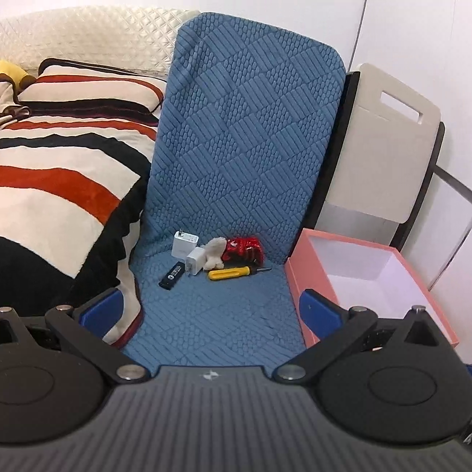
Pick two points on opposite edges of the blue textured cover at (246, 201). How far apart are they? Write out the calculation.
True size ~ 37.1 cm
Edges: (148, 186), (311, 211)
Size in the image = sqrt((311 - 148)**2 + (211 - 186)**2) = 165 px
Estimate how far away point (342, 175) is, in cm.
55.6
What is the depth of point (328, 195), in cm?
57.7
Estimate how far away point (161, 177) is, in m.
0.573
